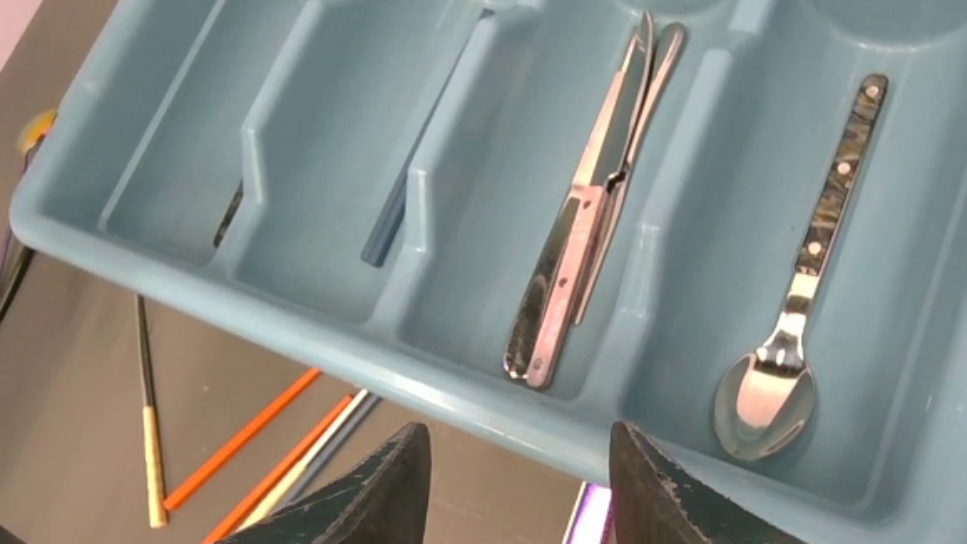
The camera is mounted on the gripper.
Input: can u tell if the tray at (276, 69) is left or right of gripper
Output: left
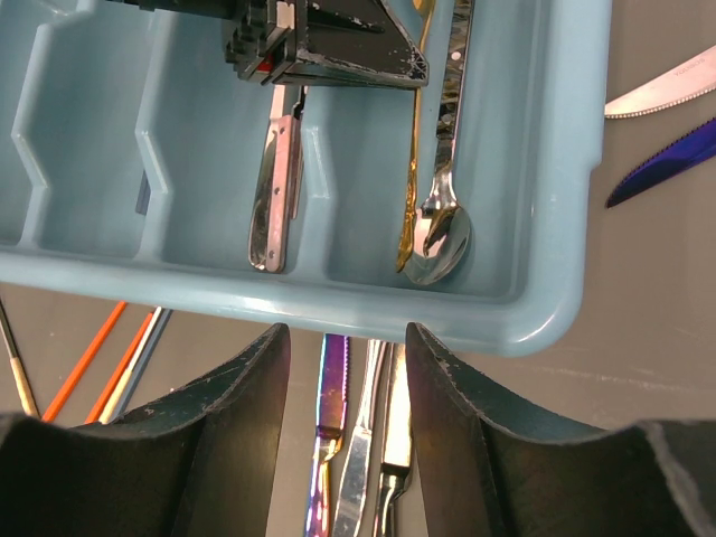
Input: can u tell if the silver knife at (691, 78) is left or right of gripper
Output: right
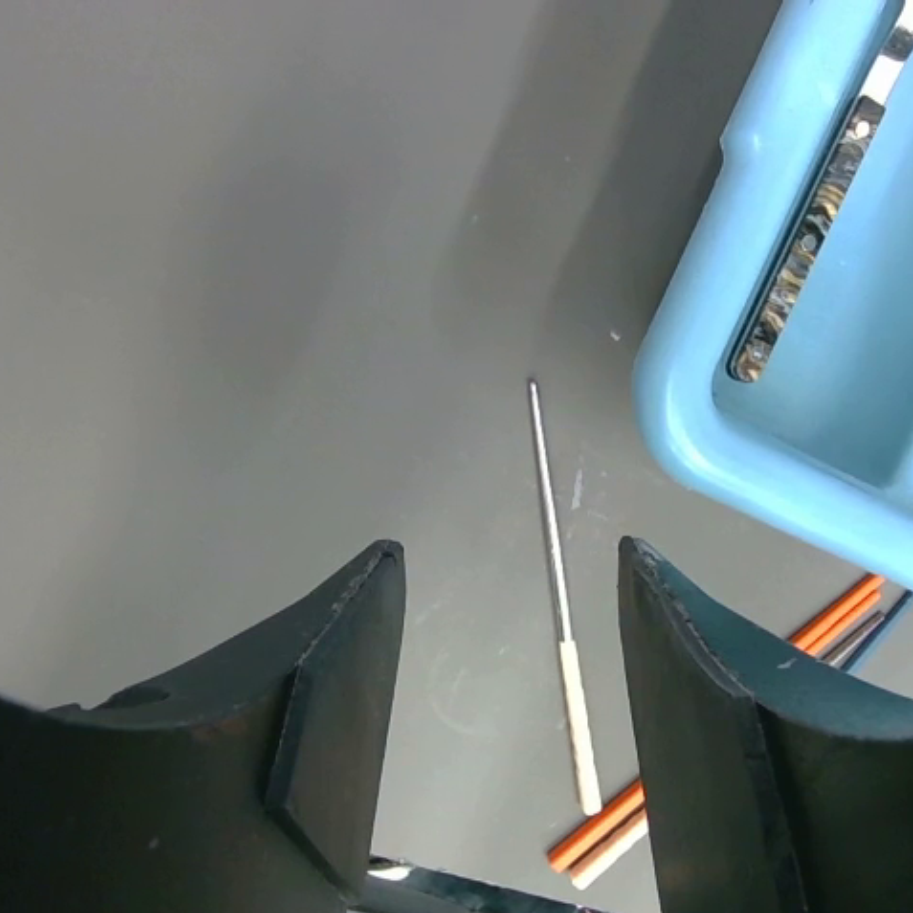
Input: can u tell if the beige handle at (573, 684) is left or right of gripper
Output: right
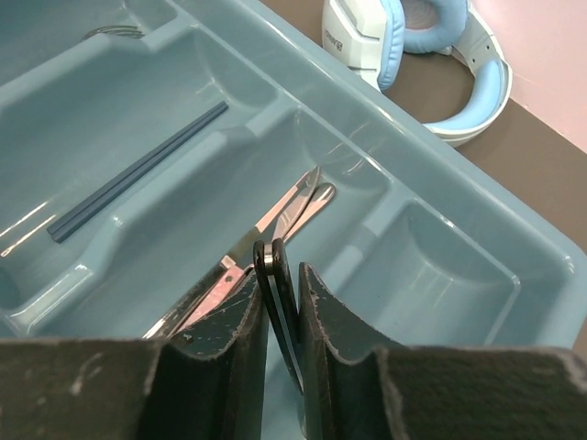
Input: can u tell if the blue-grey chopstick at (74, 219) is left or right of gripper
Output: left
